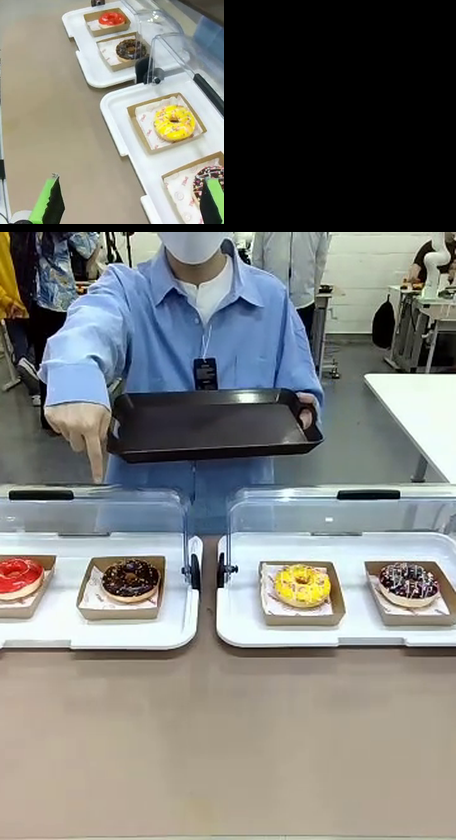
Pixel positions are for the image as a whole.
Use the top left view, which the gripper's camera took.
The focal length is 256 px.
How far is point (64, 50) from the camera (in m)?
0.808
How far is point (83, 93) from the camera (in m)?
0.674
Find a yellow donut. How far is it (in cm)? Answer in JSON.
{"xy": [173, 121], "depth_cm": 55.5}
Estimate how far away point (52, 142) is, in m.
0.575
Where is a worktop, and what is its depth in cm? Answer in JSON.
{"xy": [53, 97], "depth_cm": 67.1}
